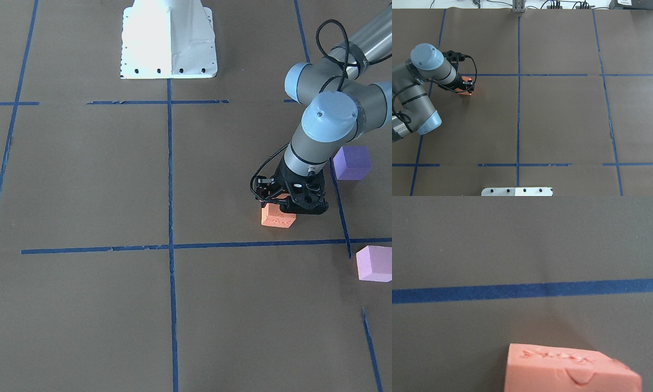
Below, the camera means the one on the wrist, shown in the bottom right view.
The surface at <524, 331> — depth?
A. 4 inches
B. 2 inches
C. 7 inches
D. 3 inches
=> C
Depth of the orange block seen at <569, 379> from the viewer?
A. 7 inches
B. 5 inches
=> B
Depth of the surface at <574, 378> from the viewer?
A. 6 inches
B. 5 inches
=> B
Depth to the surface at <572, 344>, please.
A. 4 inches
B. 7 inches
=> B
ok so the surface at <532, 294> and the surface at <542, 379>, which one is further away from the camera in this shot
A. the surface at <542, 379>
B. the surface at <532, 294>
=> B
